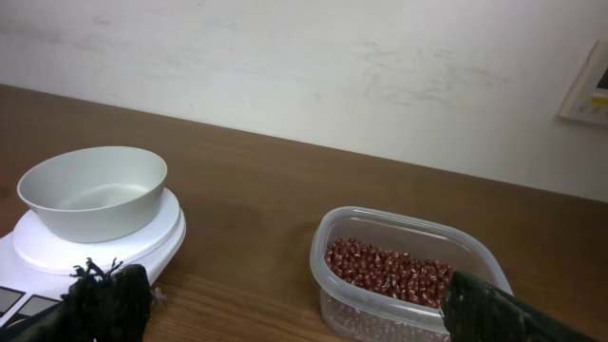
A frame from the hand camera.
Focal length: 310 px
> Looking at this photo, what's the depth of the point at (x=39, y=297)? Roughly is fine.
roughly 24 cm
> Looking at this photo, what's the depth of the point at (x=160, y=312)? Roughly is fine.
roughly 27 cm
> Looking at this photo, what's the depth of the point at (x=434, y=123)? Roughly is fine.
roughly 57 cm
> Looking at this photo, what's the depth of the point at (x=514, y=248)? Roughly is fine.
roughly 41 cm
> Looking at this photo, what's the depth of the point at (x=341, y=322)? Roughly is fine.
roughly 26 cm
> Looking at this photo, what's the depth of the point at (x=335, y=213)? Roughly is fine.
roughly 31 cm
